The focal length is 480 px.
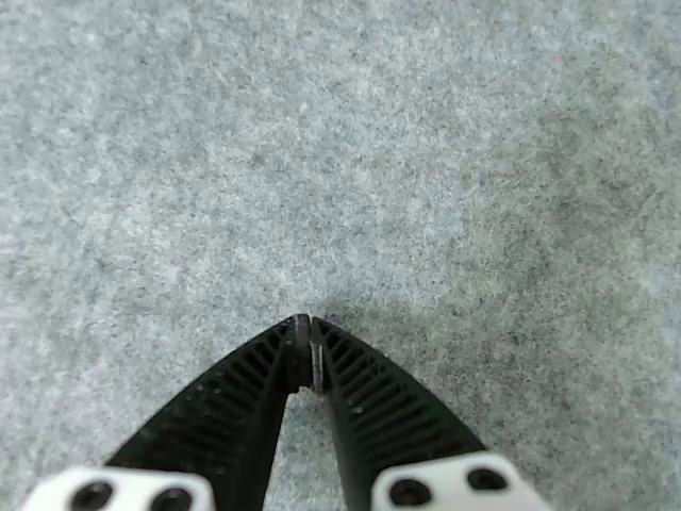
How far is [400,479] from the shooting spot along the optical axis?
0.07 m

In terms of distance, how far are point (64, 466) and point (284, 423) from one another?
6.0cm

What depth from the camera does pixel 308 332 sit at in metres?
0.12

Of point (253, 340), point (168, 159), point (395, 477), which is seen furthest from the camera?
point (168, 159)

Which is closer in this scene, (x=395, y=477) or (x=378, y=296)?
(x=395, y=477)

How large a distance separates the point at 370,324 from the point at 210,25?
98mm

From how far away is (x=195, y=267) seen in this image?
0.14 meters

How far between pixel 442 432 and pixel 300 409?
57 millimetres

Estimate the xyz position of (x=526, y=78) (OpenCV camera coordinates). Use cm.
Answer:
(5.9, -5.2, 14.6)

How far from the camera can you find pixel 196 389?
9.6 cm

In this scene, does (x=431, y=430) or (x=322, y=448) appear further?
(x=322, y=448)

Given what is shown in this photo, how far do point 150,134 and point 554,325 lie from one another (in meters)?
0.13

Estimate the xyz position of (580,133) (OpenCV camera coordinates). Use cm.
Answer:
(7.5, -3.5, 14.5)

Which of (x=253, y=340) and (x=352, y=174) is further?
(x=352, y=174)

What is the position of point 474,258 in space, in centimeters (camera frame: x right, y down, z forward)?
(4.2, 0.2, 14.0)

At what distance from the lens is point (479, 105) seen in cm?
14.5

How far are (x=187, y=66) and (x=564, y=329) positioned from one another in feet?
0.43

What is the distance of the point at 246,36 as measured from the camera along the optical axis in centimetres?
14.2

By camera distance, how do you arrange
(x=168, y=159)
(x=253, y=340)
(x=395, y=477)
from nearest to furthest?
(x=395, y=477) < (x=253, y=340) < (x=168, y=159)

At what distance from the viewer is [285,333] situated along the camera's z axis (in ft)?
0.39

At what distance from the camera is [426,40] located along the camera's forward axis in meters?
0.15

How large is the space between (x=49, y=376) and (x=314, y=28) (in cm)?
12.4

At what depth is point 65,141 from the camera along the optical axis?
0.14m
